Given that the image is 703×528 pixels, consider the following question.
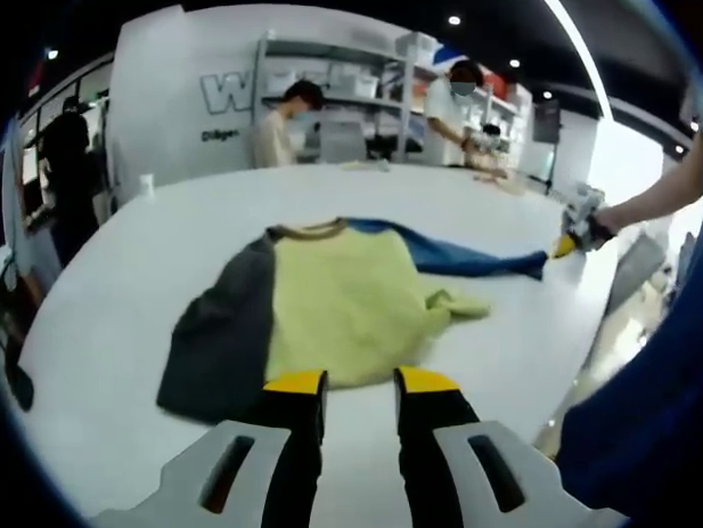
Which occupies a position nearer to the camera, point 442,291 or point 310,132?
point 442,291

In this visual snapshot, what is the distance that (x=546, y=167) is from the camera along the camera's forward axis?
3185mm

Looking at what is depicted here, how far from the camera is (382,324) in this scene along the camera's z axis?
0.228 meters

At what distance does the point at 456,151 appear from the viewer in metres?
1.489

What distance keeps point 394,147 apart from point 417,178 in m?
1.754

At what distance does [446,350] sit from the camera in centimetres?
23.3

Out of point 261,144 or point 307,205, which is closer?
point 307,205

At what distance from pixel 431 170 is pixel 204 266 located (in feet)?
4.238

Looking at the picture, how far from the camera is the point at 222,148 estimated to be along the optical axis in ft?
7.080

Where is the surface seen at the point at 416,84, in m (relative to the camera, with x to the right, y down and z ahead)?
(0.791, -2.243, 2.350)

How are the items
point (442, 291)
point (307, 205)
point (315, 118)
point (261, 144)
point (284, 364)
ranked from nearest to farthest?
1. point (284, 364)
2. point (442, 291)
3. point (307, 205)
4. point (261, 144)
5. point (315, 118)

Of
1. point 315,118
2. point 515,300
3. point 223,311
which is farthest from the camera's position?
point 315,118

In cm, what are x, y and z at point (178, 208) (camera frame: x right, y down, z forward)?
(-50.6, -16.0, 56.0)

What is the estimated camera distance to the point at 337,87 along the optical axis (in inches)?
83.81

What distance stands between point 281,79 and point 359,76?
2.545 feet

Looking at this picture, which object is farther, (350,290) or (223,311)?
(350,290)

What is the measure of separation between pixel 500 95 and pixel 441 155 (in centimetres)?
360.3

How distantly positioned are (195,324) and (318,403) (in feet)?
0.683

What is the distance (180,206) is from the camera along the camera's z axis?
0.568m

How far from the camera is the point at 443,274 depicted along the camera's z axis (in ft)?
1.172

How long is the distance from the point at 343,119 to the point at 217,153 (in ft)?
5.000

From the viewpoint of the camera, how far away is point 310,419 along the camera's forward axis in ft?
0.230

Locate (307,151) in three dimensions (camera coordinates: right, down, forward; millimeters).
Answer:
(-427, -1063, 2092)
